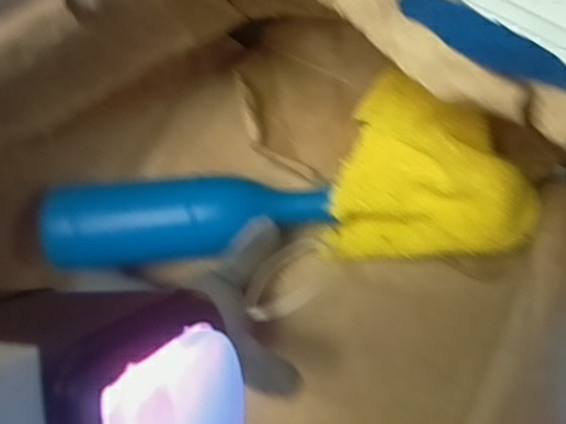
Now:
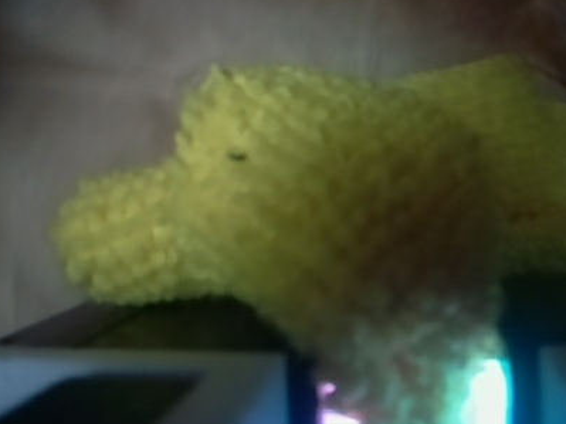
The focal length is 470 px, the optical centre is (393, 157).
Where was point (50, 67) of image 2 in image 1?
[309, 62]
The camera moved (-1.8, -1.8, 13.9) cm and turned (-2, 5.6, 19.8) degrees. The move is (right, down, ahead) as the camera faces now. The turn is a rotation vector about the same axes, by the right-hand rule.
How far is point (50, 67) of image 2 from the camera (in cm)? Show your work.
Match in image 1: (309, 62)
Lens distortion: too large to triangulate
Depth: about 7.2 cm
